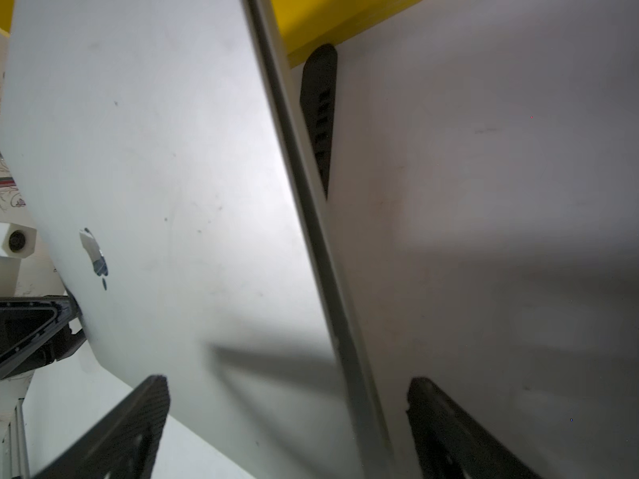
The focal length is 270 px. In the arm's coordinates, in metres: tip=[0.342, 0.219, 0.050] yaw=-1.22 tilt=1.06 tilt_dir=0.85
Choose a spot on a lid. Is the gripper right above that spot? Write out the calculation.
Lid: at (165, 165)
Spot straight below the gripper: (345, 385)
Error right in the picture ≈ 0.002 m
Error up in the picture ≈ 0.058 m
Picture right, in the arm's axes = (cos(yaw), sin(yaw)) = (cos(-1.22), sin(-1.22)) = (0.344, -0.939)
Picture up, in the arm's axes = (-sin(yaw), cos(yaw)) = (0.939, 0.344)
Move = error right × picture right + error up × picture up = 0.002 × (0.344, -0.939) + 0.058 × (0.939, 0.344) = (0.055, 0.018) m
Goal = tip + move = (0.342, 0.219) + (0.055, 0.018) = (0.397, 0.237) m
Length of the move = √(0.055² + 0.018²) = 0.058 m
Lined up (within 0.02 m)? 0.058 ≥ 0.02, so no
